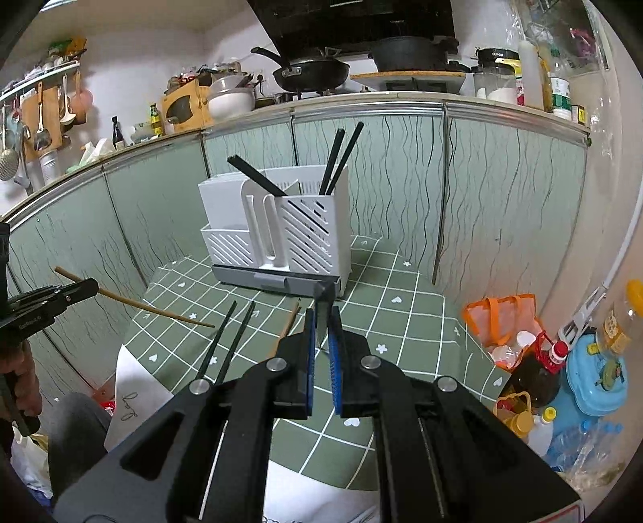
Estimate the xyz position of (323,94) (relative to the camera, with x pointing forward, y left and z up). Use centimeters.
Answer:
(91.3, -2.2, 70.7)

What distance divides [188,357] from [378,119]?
2.200ft

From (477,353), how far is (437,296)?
116 millimetres

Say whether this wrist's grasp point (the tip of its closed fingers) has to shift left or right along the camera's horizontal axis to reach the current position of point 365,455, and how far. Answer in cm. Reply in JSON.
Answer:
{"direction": "right", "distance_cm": 4.2}

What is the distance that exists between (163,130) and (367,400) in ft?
5.14

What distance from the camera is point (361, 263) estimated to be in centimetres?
45.1

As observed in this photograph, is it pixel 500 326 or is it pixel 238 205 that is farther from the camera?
pixel 500 326

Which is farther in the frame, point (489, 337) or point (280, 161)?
point (280, 161)

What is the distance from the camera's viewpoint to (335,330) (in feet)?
0.32

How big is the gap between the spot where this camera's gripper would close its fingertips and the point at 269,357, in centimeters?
19.4

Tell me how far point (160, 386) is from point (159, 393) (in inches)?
0.46

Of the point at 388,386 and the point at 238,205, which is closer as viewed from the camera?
the point at 388,386

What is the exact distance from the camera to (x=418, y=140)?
0.55 metres

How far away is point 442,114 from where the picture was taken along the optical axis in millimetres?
483

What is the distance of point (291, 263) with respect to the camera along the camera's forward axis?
0.37 meters

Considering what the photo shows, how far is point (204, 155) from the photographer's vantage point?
2.974 feet

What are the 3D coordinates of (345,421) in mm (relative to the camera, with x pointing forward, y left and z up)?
(211, -27, -166)

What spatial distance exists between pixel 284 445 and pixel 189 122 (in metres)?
1.40

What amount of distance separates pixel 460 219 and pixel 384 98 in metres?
0.38

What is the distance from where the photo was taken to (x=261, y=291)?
41.0 cm

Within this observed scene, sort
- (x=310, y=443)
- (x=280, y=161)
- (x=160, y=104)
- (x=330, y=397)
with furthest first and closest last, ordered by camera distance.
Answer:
(x=160, y=104) → (x=280, y=161) → (x=330, y=397) → (x=310, y=443)

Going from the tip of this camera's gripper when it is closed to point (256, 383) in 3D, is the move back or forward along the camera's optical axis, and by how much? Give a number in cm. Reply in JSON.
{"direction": "back", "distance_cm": 6.3}

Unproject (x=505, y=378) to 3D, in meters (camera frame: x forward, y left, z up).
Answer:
(0.239, -0.259, -0.168)

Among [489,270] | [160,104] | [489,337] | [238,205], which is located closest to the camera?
[238,205]

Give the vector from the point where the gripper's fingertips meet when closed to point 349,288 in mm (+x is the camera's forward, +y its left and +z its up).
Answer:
(268, -49, -14)

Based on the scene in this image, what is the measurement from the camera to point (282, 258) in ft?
1.24

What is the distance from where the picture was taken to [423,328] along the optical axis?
11.78 inches
